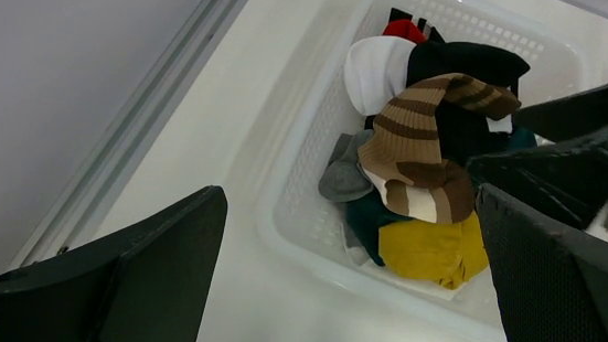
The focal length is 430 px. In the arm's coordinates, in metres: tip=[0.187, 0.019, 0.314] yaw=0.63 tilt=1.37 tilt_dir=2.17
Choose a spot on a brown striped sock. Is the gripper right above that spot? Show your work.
Brown striped sock: pixel (423, 186)
Where the gripper would land: (296, 308)
Gap right in the picture: about 0.106 m
Gap up in the picture: about 0.098 m
Picture right, in the arm's axes = (cos(yaw), sin(yaw)) = (cos(0.63), sin(0.63)) = (0.808, 0.589)
Picture up, in the arm's axes = (-sin(yaw), cos(yaw)) = (-0.589, 0.808)
Move = gap right * picture right + gap up * picture up = 0.106 * (0.808, 0.589) + 0.098 * (-0.589, 0.808) = (0.028, 0.142) m
Goal = tip + move = (0.187, 0.019) + (0.028, 0.142) = (0.215, 0.161) m
Distance to move = sqrt(0.028^2 + 0.142^2) = 0.145 m
Lined up (within 0.02 m)? 0.145 >= 0.02, so no
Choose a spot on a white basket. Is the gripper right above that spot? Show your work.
White basket: pixel (300, 223)
Where the gripper would land: (296, 308)
Gap right in the picture: about -0.001 m
Gap up in the picture: about 0.078 m
Picture right, in the arm's axes = (cos(yaw), sin(yaw)) = (cos(0.63), sin(0.63)) = (0.808, 0.589)
Picture up, in the arm's axes = (-sin(yaw), cos(yaw)) = (-0.589, 0.808)
Move = gap right * picture right + gap up * picture up = -0.001 * (0.808, 0.589) + 0.078 * (-0.589, 0.808) = (-0.047, 0.062) m
Goal = tip + move = (0.187, 0.019) + (-0.047, 0.062) = (0.140, 0.081) m
Distance to move = sqrt((-0.047)^2 + 0.062^2) = 0.078 m
Lined up (within 0.02 m)? 0.078 >= 0.02, so no
